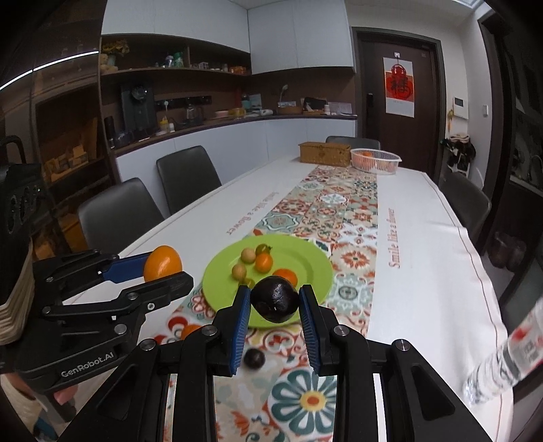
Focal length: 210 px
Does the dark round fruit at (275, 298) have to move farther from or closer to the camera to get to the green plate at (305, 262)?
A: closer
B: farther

B: farther

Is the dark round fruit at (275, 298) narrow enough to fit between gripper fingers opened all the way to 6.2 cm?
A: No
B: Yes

B: Yes

